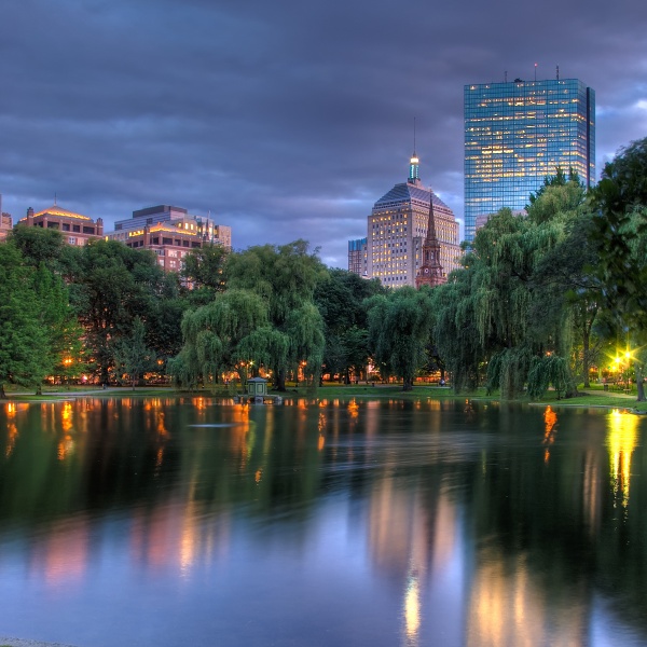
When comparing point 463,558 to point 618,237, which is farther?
point 463,558

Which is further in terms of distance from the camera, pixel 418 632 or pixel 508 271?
pixel 508 271

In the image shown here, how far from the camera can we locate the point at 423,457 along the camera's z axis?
20281 millimetres

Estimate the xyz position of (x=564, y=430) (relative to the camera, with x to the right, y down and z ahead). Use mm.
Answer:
(9194, 4093, 28938)

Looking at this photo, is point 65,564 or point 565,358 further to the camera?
point 565,358

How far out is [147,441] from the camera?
81.1 ft

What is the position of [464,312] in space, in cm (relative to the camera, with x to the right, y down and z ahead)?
(948, -76, 5109)

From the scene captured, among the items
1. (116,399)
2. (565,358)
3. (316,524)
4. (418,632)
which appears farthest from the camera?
(116,399)

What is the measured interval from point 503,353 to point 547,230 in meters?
8.22

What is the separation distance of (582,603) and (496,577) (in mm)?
1160

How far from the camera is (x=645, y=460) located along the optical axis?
19344 mm

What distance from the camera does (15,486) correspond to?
1518 centimetres

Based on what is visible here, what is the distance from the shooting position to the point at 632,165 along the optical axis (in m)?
5.69

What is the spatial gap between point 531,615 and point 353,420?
2812 cm

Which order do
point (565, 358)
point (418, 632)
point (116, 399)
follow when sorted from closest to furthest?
point (418, 632)
point (565, 358)
point (116, 399)

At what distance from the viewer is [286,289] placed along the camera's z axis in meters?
66.1

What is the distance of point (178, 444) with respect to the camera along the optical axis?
2362cm

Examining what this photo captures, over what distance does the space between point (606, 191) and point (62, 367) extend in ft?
220

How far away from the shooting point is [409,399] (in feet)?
200

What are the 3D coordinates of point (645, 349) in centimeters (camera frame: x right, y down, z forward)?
(1571, 129, 3703)

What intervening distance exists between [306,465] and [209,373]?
4055cm

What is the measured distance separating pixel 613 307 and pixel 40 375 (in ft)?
183

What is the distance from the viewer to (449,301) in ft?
185
